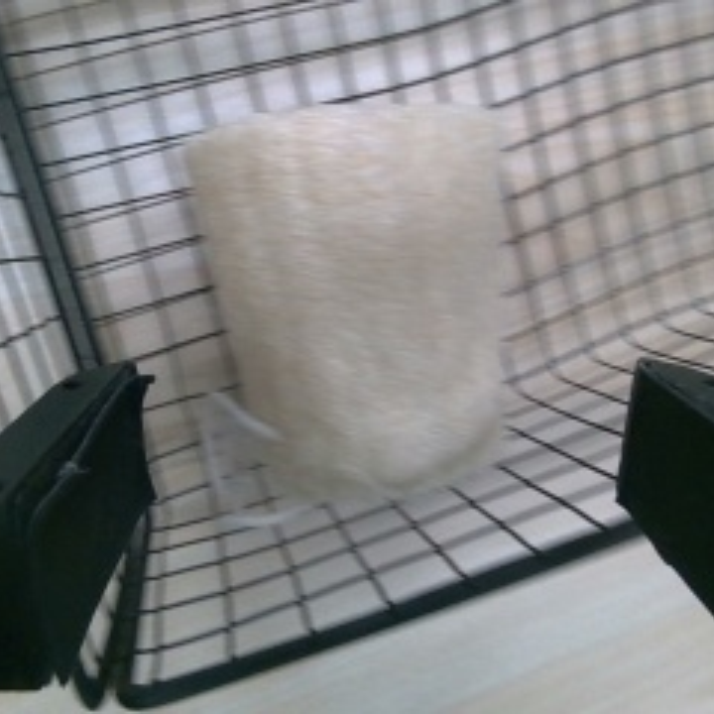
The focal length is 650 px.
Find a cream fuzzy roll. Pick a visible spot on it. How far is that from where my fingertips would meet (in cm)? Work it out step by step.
Where the fingertips would meet: pixel (376, 400), depth ≈ 11.4 cm
Cream fuzzy roll: pixel (355, 307), depth ≈ 11.6 cm
Forward = object depth − fingertip depth = 11.6 − 11.4 = 0.2 cm
Right of the fingertips ≈ -0.4 cm
Down from the fingertips ≈ -1.6 cm
Total distance = √(forward² + right² + down²) = √(0.2² + (-0.4)² + (-1.6)²) = 1.7 cm
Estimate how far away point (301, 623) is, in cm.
19.3
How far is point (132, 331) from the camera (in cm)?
16.9
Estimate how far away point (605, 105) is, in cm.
19.0
